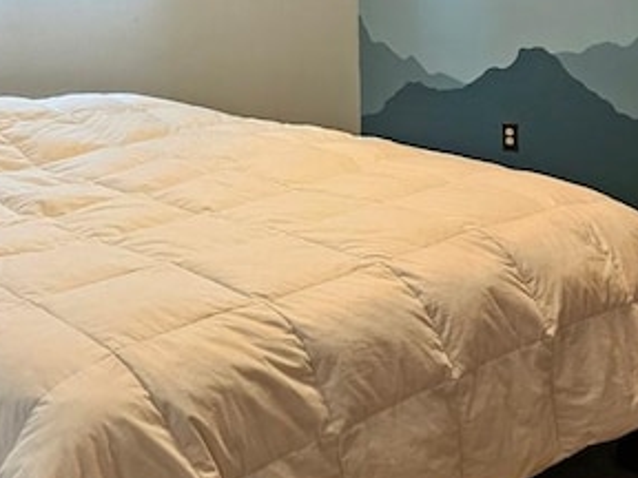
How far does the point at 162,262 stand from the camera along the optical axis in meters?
1.59

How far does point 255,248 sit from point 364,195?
426mm

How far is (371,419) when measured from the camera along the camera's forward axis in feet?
4.80

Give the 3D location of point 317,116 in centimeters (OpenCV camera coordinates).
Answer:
(-1, -58, 425)

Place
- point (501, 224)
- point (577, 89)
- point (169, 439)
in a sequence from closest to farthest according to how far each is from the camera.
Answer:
point (169, 439) → point (501, 224) → point (577, 89)

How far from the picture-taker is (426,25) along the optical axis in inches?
159

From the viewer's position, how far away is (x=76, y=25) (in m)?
3.31

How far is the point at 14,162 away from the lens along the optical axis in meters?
2.42

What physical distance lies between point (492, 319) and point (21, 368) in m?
0.82

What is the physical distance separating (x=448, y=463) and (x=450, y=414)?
8cm

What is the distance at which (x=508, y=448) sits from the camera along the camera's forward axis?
1.68 m

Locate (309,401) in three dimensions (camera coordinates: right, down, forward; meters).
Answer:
(-0.02, 0.23, 1.38)

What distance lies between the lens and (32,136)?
2.57m

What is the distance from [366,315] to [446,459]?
28 centimetres

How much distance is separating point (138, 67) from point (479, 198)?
1976 mm

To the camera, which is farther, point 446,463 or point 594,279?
point 594,279

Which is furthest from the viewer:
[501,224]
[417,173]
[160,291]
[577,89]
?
[577,89]

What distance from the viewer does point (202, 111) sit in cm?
292

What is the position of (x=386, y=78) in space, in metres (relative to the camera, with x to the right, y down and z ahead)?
(0.32, -0.76, 4.27)

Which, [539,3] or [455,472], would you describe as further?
[539,3]

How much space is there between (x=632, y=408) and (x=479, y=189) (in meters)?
0.53

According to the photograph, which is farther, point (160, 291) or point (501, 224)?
point (501, 224)

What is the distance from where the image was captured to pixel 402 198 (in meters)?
1.99
